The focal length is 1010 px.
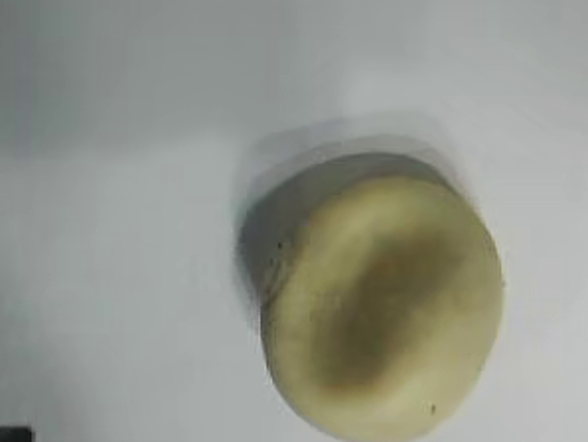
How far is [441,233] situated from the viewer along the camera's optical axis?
21.5 cm

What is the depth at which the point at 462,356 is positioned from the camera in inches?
8.12

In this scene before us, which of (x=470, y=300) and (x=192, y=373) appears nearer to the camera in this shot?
(x=470, y=300)

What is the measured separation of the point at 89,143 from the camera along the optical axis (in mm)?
239

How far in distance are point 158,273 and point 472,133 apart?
0.082 meters

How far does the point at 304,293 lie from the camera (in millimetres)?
218

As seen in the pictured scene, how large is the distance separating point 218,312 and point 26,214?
0.169 ft

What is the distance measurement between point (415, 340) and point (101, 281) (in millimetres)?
84

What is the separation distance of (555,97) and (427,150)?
3.1 cm

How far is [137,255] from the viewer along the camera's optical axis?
0.245 m

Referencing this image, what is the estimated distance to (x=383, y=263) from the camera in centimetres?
21.8

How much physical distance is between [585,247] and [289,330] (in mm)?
74

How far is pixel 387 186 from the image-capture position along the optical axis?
221 millimetres

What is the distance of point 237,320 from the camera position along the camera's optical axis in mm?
248

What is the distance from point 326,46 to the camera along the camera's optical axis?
228mm

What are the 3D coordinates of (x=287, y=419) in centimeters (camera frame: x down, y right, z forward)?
(5.0, -0.2, 25.4)

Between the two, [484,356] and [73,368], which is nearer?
[484,356]

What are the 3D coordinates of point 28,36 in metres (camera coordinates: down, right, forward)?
(-0.042, -0.061, 0.234)

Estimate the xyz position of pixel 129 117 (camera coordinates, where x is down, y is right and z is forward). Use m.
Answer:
(-0.024, -0.038, 0.237)
